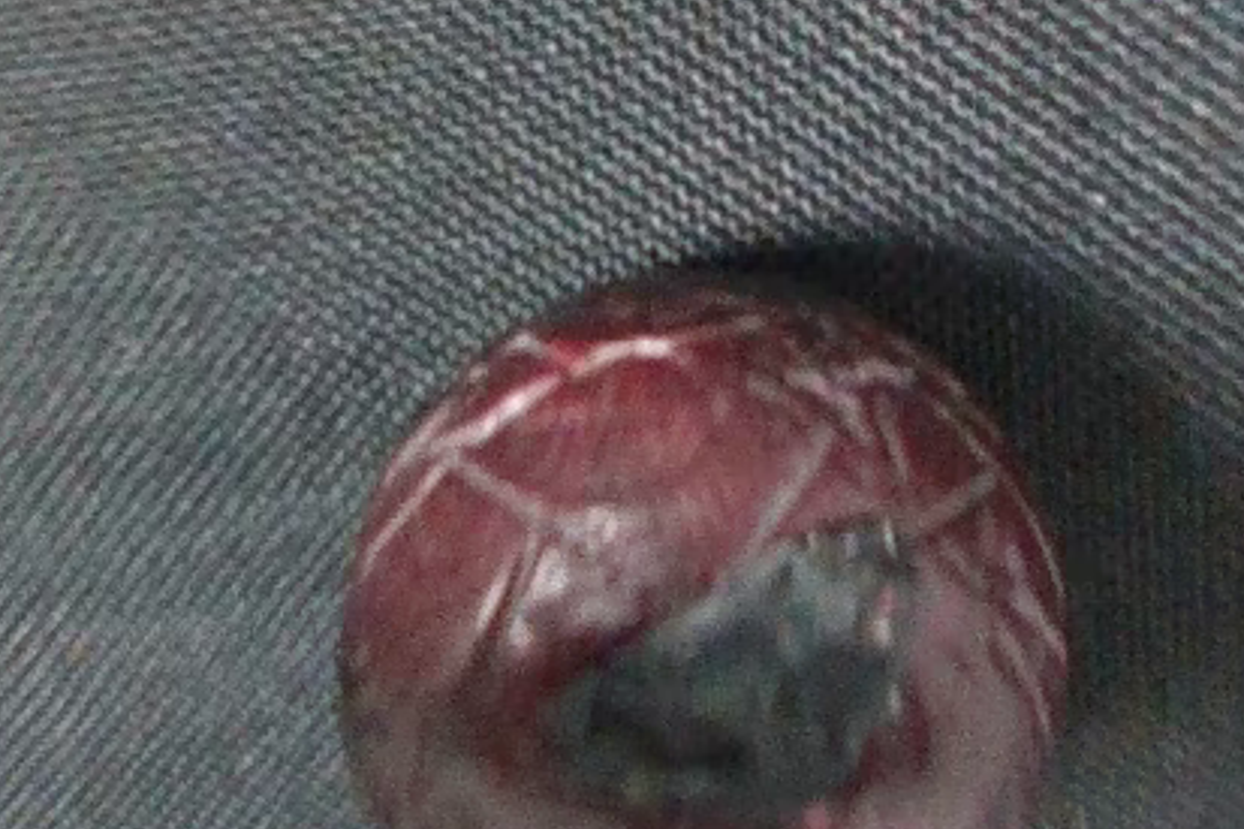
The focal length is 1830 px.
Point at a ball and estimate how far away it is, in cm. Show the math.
Location: (709, 718)
Endpoints: (348, 591), (1062, 704)
Span in pixels = sqrt((1062 - 348)**2 + (704 - 591)**2) = 723 px
Physical span ~ 5.5 cm
Distance from the camera = focal length * physical span / span in pixels = 1830 * 5.5 / 723 = 13.9 cm
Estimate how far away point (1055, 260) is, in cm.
16.4
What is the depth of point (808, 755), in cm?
12.8
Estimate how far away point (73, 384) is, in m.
0.180
